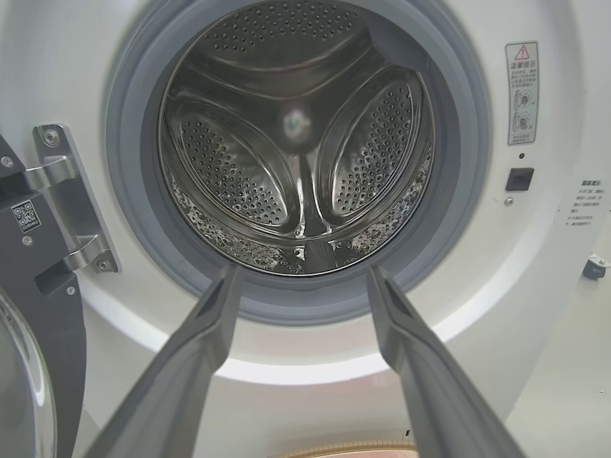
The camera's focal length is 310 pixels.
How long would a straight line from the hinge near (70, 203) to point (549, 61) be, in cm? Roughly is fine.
42 cm
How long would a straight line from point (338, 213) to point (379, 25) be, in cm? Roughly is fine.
43 cm
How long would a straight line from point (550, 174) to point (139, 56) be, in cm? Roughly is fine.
36 cm
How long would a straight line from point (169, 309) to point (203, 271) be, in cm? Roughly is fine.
6 cm
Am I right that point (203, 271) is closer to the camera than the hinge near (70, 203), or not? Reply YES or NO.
NO
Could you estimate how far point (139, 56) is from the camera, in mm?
237 mm
